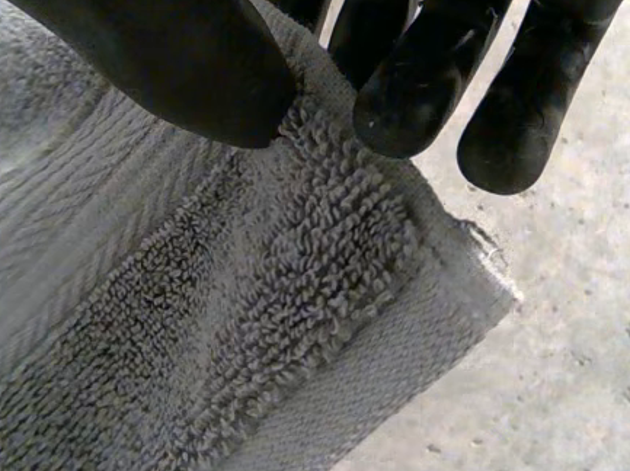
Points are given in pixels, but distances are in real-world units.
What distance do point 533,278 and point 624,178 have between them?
14.2 centimetres

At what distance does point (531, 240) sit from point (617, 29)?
0.259 metres

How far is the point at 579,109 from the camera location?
1.905 feet

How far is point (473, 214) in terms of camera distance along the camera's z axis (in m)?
0.564

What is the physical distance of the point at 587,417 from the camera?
52.1 centimetres

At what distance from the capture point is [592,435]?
51.8 centimetres

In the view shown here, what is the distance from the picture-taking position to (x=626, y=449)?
20.35 inches

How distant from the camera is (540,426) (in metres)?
0.521

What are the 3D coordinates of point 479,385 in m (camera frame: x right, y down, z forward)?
(0.150, 0.137, 0.530)

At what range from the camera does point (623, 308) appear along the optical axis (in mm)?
538

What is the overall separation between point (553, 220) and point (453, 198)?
9.9 centimetres

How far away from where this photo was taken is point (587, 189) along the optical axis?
56.2cm

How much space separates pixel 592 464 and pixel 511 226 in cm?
22.3

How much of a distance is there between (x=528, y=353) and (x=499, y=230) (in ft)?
0.389

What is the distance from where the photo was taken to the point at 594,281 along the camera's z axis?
544mm

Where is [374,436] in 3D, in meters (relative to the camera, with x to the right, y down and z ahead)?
(0.054, 0.181, 0.526)

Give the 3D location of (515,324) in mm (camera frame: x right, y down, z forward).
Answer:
(188, 83, 539)
